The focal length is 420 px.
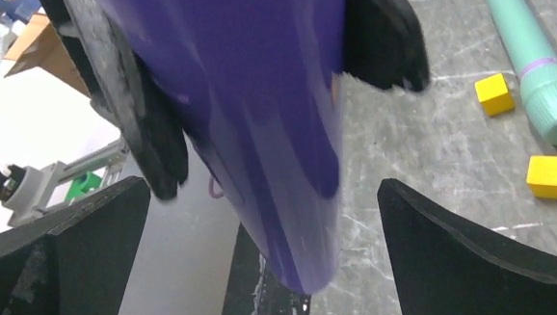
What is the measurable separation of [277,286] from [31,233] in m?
0.394

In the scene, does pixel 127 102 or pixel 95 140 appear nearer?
pixel 127 102

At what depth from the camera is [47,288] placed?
87 mm

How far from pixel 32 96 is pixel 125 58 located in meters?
2.051

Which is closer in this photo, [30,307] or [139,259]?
[30,307]

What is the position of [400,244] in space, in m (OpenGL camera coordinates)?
(0.036, -0.025, -0.125)

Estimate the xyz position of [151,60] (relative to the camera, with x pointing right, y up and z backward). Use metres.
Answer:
(-0.019, 0.015, -0.062)

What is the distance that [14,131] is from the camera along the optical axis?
1.690 meters

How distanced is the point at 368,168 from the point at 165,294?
0.327 m

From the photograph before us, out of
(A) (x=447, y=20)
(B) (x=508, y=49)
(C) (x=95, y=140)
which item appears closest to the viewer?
(B) (x=508, y=49)

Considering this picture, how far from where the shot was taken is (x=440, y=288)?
0.312 feet

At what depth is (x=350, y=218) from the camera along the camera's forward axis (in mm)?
449

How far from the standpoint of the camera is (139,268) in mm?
648

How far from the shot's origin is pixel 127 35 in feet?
0.199

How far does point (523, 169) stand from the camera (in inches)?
14.09

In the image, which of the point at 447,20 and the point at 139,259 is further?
the point at 139,259

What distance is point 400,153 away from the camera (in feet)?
1.470

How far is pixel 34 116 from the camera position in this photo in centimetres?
163.0

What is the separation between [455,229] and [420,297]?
0.023 meters

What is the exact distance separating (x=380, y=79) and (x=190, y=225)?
0.580 meters

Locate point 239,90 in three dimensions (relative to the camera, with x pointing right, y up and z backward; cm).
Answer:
(-0.6, 1.0, -6.4)

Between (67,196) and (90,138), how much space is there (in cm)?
19.0

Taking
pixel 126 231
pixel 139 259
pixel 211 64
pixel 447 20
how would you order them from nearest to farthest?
1. pixel 211 64
2. pixel 126 231
3. pixel 447 20
4. pixel 139 259
